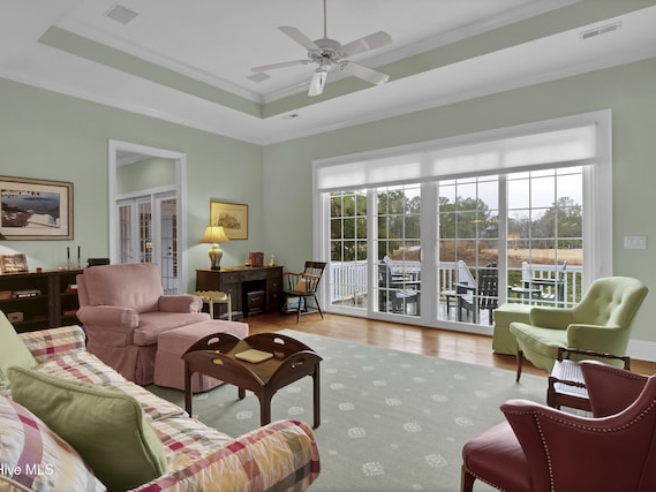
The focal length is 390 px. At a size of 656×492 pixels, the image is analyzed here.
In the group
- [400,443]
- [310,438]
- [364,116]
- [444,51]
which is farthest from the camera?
[364,116]

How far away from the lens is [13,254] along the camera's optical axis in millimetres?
4019

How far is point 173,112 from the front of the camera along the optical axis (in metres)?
5.36

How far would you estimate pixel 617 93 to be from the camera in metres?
3.97

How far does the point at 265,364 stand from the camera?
92.3 inches

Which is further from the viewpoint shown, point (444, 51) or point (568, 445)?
point (444, 51)

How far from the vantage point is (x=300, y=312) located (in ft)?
20.7

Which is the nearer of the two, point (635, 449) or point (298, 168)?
point (635, 449)

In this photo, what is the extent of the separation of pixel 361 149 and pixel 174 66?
2720 mm

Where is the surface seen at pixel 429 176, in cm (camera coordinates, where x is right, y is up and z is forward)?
(135, 92, 522)

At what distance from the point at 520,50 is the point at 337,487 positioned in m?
4.00

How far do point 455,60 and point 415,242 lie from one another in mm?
2328

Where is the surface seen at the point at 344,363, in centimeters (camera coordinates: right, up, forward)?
(15, -113, 373)

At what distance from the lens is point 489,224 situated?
15.9 feet

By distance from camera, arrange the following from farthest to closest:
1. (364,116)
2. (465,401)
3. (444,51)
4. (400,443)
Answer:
(364,116) > (444,51) > (465,401) > (400,443)

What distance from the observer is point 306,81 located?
200 inches

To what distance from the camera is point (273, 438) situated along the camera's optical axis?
1122 mm

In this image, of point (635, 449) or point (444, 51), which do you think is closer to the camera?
point (635, 449)

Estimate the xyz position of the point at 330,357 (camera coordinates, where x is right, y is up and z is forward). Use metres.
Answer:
(0.02, -1.12, 3.91)

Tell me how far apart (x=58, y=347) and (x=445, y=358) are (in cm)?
324

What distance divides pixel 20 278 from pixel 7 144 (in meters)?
1.42

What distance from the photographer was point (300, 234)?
6517 millimetres

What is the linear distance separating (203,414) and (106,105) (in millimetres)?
4084
